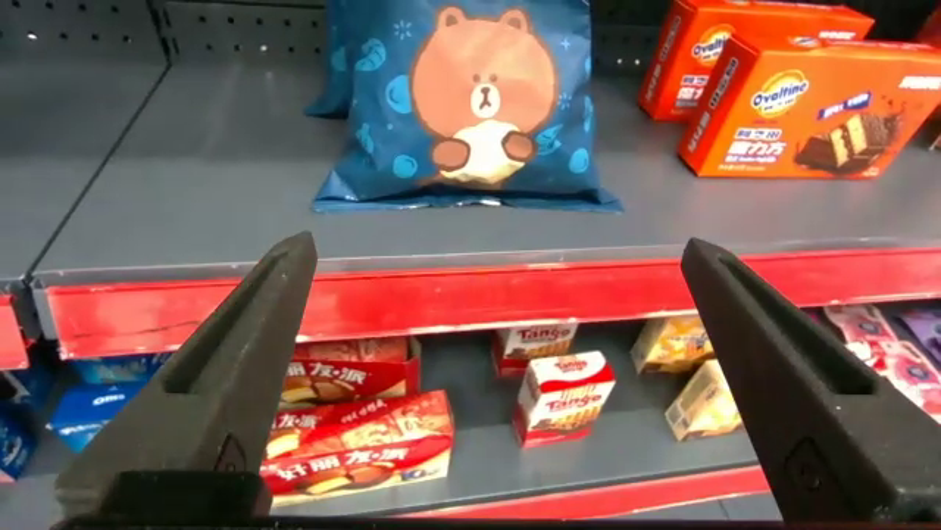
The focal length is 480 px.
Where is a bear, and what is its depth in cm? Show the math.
Location: (458, 102)
Edges: (414, 94), (556, 101)
Size in pixels = √((556 − 414)² + (101 − 94)²) = 142 px
Real size ≈ 8.3 cm
Distance from the camera = focal length × real size ÷ size in pixels = 480 × 8.3 ÷ 142 = 28.1 cm
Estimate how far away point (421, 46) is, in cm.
26.4
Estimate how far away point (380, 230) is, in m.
0.30
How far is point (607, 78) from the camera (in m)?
0.53
